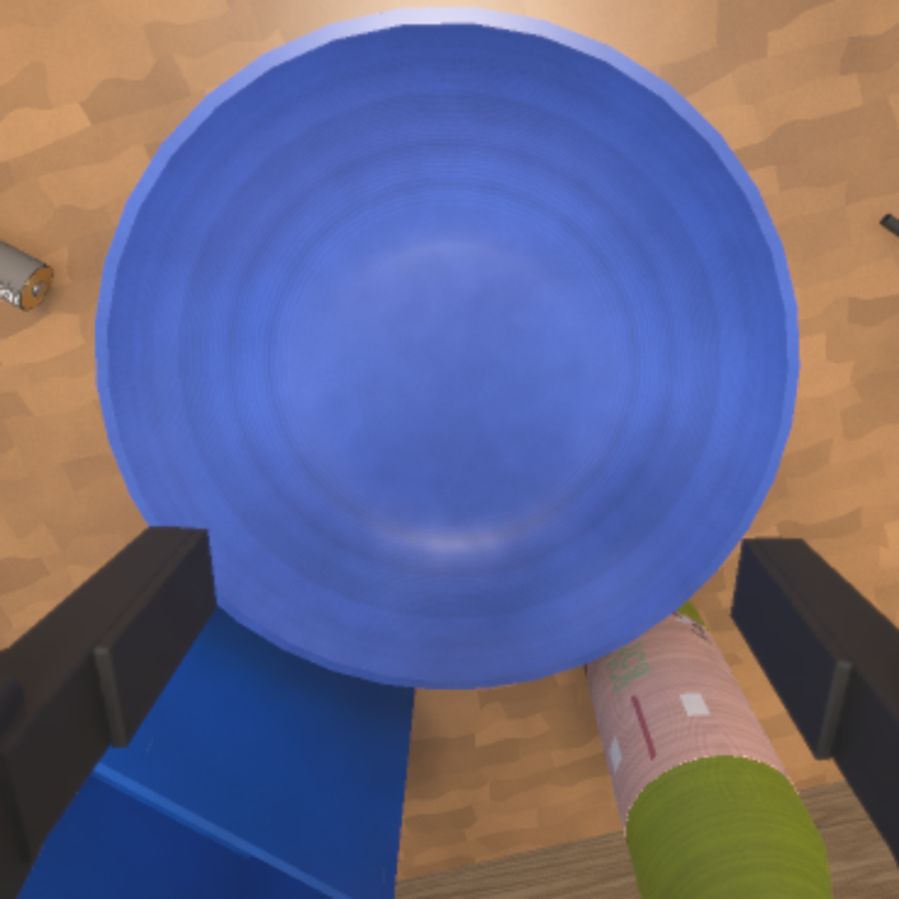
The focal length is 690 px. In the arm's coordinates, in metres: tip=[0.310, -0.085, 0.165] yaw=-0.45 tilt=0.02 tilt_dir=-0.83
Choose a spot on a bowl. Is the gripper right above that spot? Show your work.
Bowl: at (449, 347)
Going straight down, the gripper lands at: (470, 377)
Gap right in the picture ≈ -0.007 m
Gap up in the picture ≈ 0.009 m
Picture right, in the arm's axes = (cos(yaw), sin(yaw)) = (cos(-0.45), sin(-0.45)) = (0.900, -0.435)
Picture up, in the arm's axes = (-sin(yaw), cos(yaw)) = (0.435, 0.900)
Move = gap right * picture right + gap up * picture up = -0.007 * (0.900, -0.435) + 0.009 * (0.435, 0.900) = (-0.002, 0.011) m
Goal = tip + move = (0.310, -0.085) + (-0.002, 0.011) = (0.308, -0.074) m
Length of the move = sqrt((-0.002)^2 + 0.011^2) = 0.011 m
Lined up (within 0.02 m)? 0.011 < 0.02, so yes
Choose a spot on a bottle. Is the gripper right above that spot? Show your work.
Bottle: at (700, 773)
Going straight down, the gripper lands at: (470, 377)
Gap right in the picture ≈ 0.054 m
Gap up in the picture ≈ -0.074 m
Picture right, in the arm's axes = (cos(yaw), sin(yaw)) = (cos(-0.45), sin(-0.45)) = (0.900, -0.435)
Picture up, in the arm's axes = (-sin(yaw), cos(yaw)) = (0.435, 0.900)
Move = gap right * picture right + gap up * picture up = 0.054 * (0.900, -0.435) + (-0.074) * (0.435, 0.900) = (0.016, -0.090) m
Goal = tip + move = (0.310, -0.085) + (0.016, -0.090) = (0.326, -0.175) m
Length of the move = sqrt(0.016^2 + (-0.090)^2) = 0.091 m
Lined up (within 0.02 m)? 0.091 >= 0.02, so no
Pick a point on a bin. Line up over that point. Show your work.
Bin: at (244, 780)
Going straight down, the gripper lands at: (470, 377)
Gap right in the picture ≈ -0.056 m
Gap up in the picture ≈ -0.087 m
Picture right, in the arm's axes = (cos(yaw), sin(yaw)) = (cos(-0.45), sin(-0.45)) = (0.900, -0.435)
Picture up, in the arm's axes = (-sin(yaw), cos(yaw)) = (0.435, 0.900)
Move = gap right * picture right + gap up * picture up = -0.056 * (0.900, -0.435) + (-0.087) * (0.435, 0.900) = (-0.088, -0.054) m
Goal = tip + move = (0.310, -0.085) + (-0.088, -0.054) = (0.222, -0.139) m
Length of the move = sqrt((-0.088)^2 + (-0.054)^2) = 0.103 m
Lined up before moving (within 0.02 m)? 0.103 >= 0.02, so no
